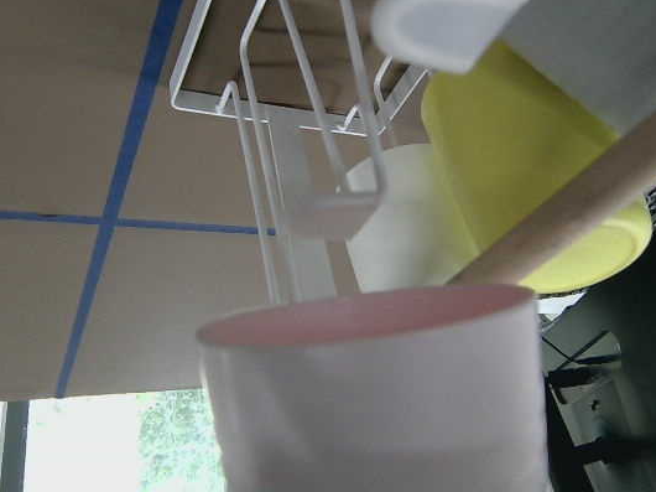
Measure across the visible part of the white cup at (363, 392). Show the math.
Real size ≈ 6.3 cm
Opposite edges: (210, 398), (543, 387)
Apparent size = sqrt((543 - 210)^2 + (398 - 387)^2) = 333 px
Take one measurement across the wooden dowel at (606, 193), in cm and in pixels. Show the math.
Real size ≈ 1.3 cm
Opposite edges: (587, 168), (619, 210)
Apparent size = sqrt((619 - 587)^2 + (210 - 168)^2) = 53 px
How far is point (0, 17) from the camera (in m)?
0.25
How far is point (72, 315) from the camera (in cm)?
50.9
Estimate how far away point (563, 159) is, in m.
0.18
